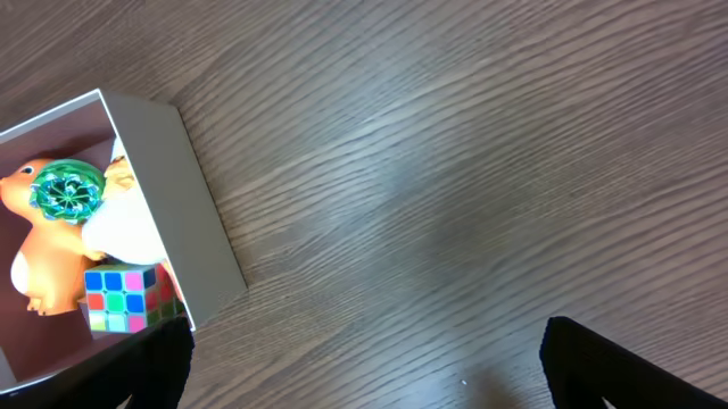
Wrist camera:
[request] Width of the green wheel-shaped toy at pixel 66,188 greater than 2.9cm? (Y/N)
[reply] Y
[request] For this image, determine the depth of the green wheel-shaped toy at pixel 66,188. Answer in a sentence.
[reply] The camera is separated from the green wheel-shaped toy at pixel 66,188 by 30.5cm.
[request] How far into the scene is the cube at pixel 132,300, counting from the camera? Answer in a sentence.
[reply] Looking through the camera, the cube at pixel 132,300 is about 31.7cm away.
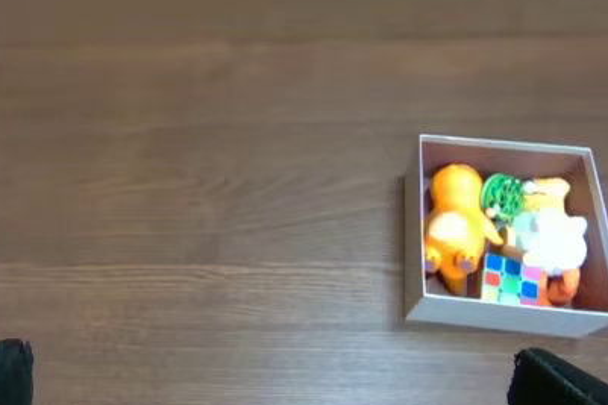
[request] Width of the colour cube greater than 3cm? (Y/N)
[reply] Y
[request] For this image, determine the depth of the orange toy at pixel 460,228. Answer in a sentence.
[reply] The camera is separated from the orange toy at pixel 460,228 by 53.2cm.
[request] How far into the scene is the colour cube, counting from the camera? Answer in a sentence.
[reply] Looking through the camera, the colour cube is about 51.5cm away.
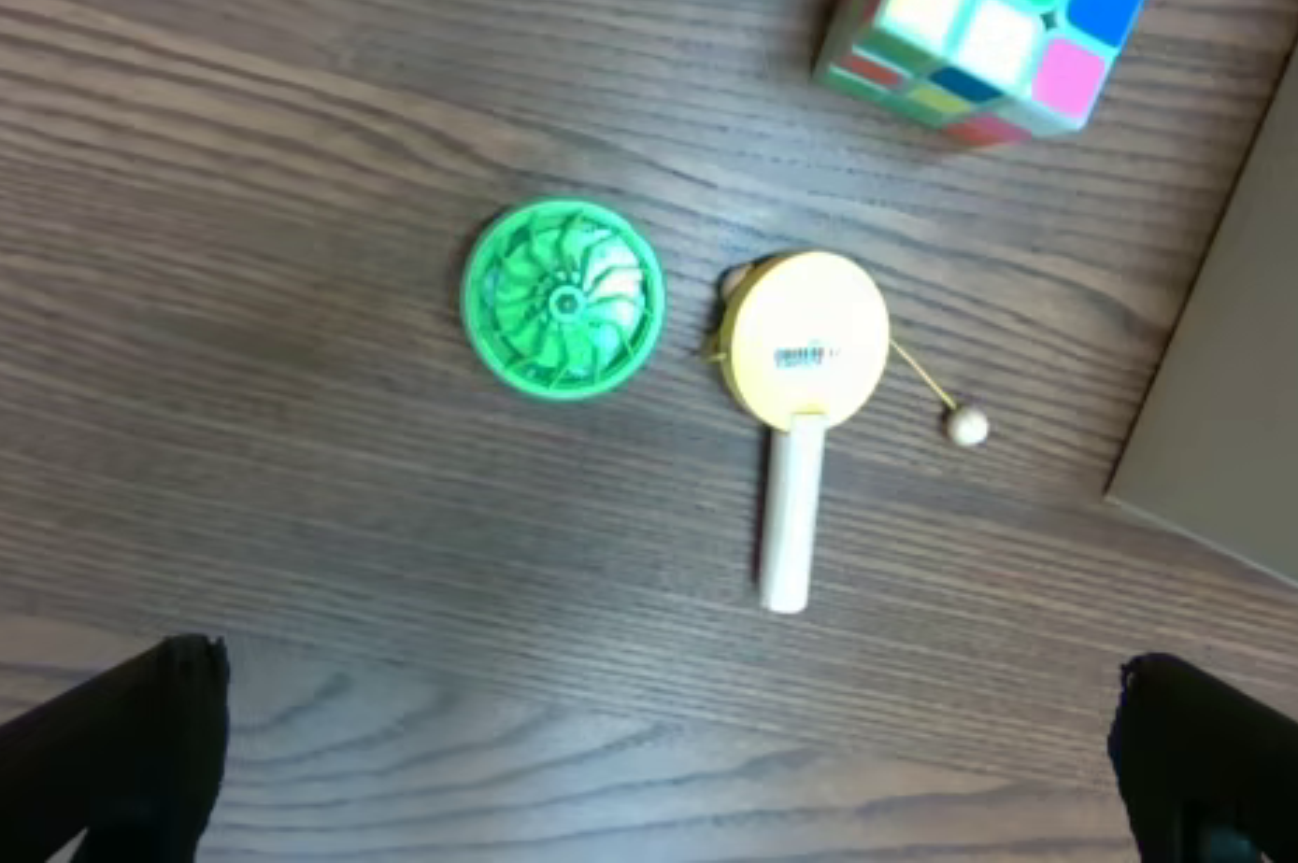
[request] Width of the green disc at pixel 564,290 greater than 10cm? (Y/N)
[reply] N
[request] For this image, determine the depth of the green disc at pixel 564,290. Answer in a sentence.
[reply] The camera is separated from the green disc at pixel 564,290 by 23.0cm.
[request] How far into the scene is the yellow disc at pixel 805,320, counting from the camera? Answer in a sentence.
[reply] Looking through the camera, the yellow disc at pixel 805,320 is about 24.8cm away.
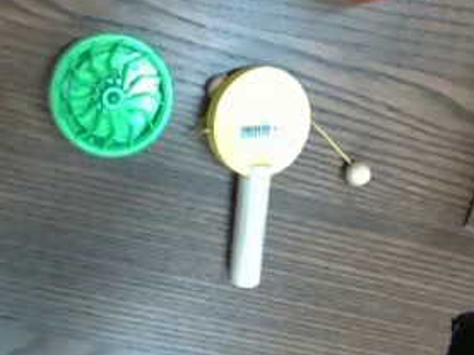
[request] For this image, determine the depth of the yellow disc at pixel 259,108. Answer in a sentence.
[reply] The camera is separated from the yellow disc at pixel 259,108 by 24.8cm.
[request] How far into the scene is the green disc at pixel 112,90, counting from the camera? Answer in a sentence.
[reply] Looking through the camera, the green disc at pixel 112,90 is about 23.0cm away.
